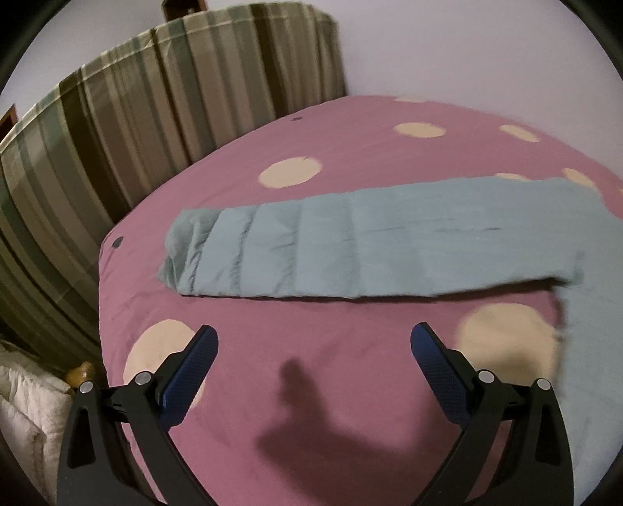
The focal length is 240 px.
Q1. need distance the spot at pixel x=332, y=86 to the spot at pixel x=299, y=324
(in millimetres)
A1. 976 mm

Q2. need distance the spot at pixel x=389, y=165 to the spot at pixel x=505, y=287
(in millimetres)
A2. 263 mm

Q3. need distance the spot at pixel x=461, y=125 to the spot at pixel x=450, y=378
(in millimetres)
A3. 627 mm

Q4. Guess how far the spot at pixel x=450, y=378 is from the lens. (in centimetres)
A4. 7.2 cm

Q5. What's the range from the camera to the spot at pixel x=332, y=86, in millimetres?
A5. 795 mm

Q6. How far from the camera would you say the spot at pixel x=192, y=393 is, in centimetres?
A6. 7.9 cm

